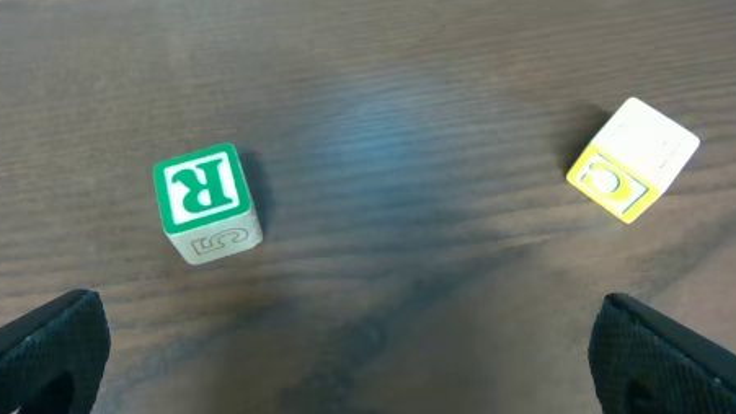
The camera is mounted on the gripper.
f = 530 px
If you had to point to where the yellow-sided block located at (619,189) isn't, would you point right or left of centre? Format: JSON
=> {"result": "left"}
In the picture, is moving to the yellow-sided block located at (619,189) from the centre a move towards or away from the left edge? Format: JSON
=> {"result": "away from"}
